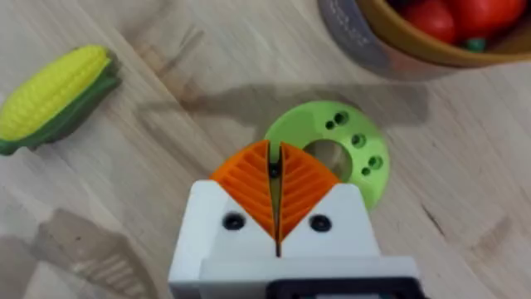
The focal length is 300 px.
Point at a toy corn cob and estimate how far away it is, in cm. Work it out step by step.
Position in the image: (54, 95)
Edge pixels: (35, 74), (75, 128)
Span in the image = √((75 − 35)² + (128 − 74)²) = 67 px
Physical span ≈ 4.5 cm
Depth = focal length × physical span ÷ span in the image = 300 × 4.5 ÷ 67 = 20.1 cm
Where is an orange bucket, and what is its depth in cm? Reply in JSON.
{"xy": [414, 36], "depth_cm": 12.2}
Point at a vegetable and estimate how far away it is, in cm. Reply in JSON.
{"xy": [348, 140], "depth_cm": 19.7}
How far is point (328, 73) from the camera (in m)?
0.215
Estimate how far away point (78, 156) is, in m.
0.218
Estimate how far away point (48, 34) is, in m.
0.208
